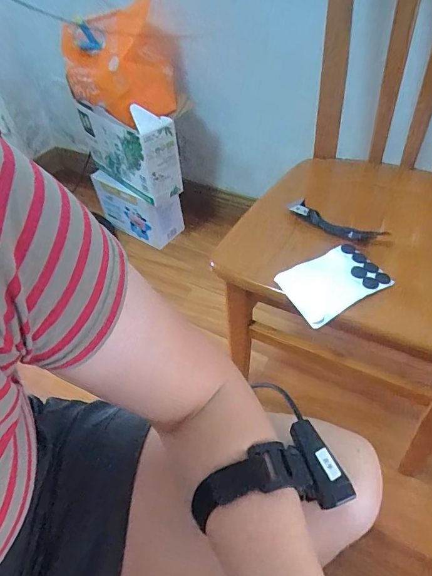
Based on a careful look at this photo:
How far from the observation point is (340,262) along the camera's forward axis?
60.2 cm

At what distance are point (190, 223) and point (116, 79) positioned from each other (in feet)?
2.054

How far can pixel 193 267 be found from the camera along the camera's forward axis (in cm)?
128.4

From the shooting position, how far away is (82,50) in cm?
108.5

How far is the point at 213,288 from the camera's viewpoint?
3.960 feet

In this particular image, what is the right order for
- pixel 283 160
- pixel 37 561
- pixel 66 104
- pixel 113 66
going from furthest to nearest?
pixel 66 104
pixel 283 160
pixel 113 66
pixel 37 561

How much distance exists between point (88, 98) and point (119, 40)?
0.544 feet

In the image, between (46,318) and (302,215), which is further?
(302,215)

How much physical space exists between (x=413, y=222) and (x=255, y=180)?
2.020 ft

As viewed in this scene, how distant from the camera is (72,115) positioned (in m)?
1.244

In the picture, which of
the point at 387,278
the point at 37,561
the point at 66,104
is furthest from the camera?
the point at 66,104

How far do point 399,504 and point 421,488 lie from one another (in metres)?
0.060

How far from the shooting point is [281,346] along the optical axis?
726 mm

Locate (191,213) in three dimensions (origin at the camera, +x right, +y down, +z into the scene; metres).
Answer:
(-0.092, -0.282, 1.519)

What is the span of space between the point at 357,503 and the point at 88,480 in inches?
10.09

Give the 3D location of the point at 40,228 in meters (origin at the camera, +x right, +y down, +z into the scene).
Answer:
(-0.097, -0.033, 0.220)

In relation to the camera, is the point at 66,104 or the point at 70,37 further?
the point at 66,104

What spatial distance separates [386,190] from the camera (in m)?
0.755

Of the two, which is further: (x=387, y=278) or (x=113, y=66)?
(x=113, y=66)

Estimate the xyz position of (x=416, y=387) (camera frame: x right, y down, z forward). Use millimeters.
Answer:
(317, 157, 632)

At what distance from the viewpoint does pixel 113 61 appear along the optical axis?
100.3 centimetres

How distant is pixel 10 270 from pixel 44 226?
3.4 cm

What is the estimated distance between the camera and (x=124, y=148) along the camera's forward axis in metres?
1.117
